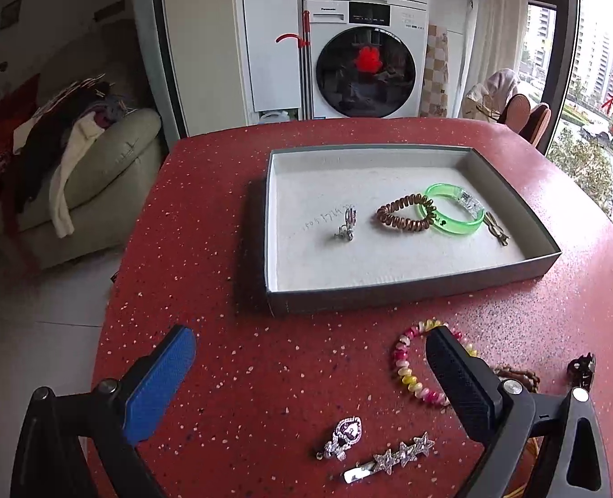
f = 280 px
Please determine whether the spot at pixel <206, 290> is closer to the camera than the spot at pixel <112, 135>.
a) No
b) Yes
b)
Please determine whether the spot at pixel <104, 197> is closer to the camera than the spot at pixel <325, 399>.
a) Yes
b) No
b)
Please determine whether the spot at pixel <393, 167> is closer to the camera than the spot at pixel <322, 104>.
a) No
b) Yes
b)
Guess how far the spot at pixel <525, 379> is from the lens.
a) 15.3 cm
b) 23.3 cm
a)
